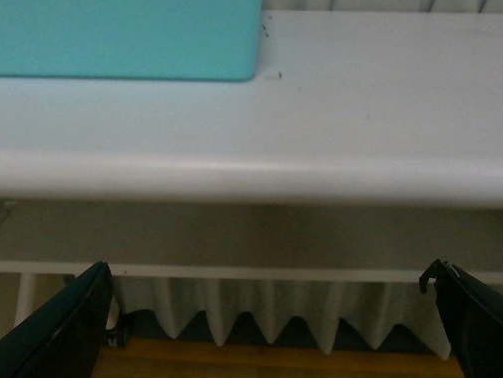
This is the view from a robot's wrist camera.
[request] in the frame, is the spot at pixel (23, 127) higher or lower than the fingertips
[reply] The spot at pixel (23, 127) is higher in the frame.
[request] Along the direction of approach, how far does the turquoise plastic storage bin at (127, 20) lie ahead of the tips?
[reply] Looks like 246 mm.
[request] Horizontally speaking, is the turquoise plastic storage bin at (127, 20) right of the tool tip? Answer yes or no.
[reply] No.
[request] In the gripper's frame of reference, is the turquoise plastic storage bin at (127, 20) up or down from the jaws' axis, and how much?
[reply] It's 24 mm up in the gripper's frame.
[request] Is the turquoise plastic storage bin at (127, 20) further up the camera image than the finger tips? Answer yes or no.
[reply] Yes.
